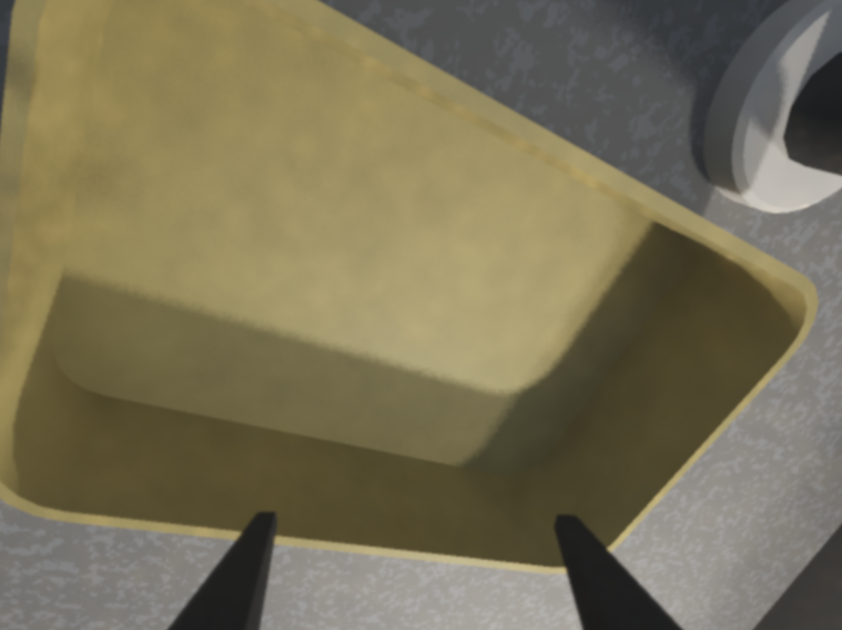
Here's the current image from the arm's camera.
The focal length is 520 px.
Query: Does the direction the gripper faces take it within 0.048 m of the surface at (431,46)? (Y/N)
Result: N.
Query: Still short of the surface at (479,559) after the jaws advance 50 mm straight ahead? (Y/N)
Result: Y.
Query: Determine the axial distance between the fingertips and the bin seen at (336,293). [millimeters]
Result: 131 mm.
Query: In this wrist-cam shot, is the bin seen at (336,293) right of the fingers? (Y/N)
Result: N.
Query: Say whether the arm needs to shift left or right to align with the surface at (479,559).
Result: Right.
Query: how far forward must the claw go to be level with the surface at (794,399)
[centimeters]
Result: 20.6 cm.
